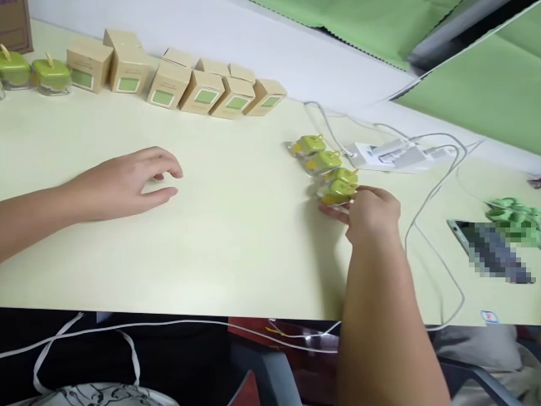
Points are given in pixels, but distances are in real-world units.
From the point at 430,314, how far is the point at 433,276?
84mm

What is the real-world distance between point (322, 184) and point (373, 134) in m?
0.364

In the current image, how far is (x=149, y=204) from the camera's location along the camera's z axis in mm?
264

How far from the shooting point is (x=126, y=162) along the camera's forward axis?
0.767 feet

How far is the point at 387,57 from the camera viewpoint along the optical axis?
2.264 ft

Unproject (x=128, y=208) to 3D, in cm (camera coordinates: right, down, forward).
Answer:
(-14.1, 0.8, 24.2)

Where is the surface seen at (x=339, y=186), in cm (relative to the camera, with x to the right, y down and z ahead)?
(9.9, -3.4, 49.1)

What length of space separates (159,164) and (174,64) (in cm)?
26.4

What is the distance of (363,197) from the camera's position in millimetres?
452

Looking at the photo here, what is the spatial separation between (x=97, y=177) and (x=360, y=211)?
0.348 m

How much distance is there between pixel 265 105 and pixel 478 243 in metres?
0.584

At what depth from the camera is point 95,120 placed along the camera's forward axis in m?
0.334

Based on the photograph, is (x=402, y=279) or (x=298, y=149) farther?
(x=298, y=149)

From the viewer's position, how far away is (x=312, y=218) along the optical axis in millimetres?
491

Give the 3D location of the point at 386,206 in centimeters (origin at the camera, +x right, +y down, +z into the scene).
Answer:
(13.9, 0.6, 42.9)

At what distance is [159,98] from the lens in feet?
1.291

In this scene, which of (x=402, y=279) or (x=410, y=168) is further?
(x=410, y=168)

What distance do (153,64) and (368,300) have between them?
513 mm

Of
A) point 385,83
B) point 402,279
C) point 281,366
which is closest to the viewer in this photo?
point 402,279

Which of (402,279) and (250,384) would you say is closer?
(402,279)

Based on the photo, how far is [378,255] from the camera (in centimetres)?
39.2

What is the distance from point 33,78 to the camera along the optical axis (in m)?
0.269

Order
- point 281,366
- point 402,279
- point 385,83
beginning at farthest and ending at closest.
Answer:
point 385,83 > point 281,366 > point 402,279
